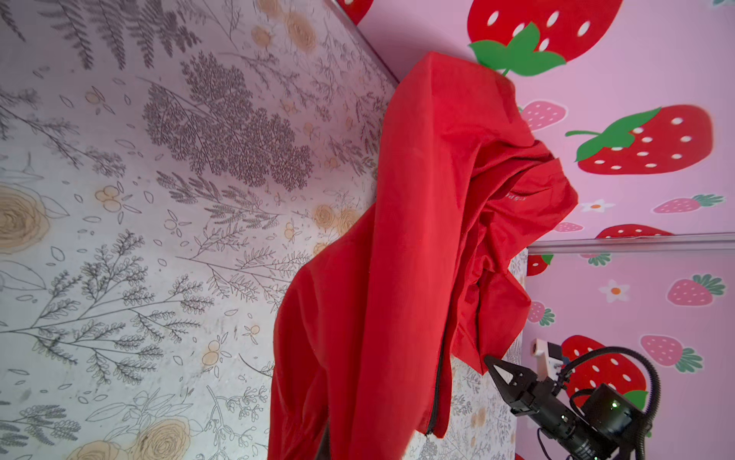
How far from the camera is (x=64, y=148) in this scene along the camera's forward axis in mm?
173

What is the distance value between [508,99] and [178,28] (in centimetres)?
40.9

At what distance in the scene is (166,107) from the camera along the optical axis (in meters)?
0.21

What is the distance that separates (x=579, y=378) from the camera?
684 mm

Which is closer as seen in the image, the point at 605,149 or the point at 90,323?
the point at 90,323

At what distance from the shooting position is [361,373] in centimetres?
10.3

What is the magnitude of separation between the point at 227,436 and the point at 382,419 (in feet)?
0.71

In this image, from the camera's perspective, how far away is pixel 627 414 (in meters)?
0.37

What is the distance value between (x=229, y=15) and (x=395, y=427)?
1.112 feet

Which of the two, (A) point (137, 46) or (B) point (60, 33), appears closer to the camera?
(B) point (60, 33)

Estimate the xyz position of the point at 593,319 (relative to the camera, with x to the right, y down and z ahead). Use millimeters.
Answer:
(633, 211, 696)

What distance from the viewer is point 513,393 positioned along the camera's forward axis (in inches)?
17.55

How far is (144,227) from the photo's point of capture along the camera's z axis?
0.20 metres

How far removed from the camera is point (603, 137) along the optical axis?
441 mm

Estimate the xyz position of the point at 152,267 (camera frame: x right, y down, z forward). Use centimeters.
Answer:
(-16.3, 2.3, 20.1)

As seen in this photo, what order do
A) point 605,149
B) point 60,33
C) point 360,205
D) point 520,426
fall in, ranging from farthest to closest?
point 520,426 > point 605,149 > point 360,205 > point 60,33

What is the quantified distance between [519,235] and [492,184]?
157mm

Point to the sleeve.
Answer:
(410, 288)
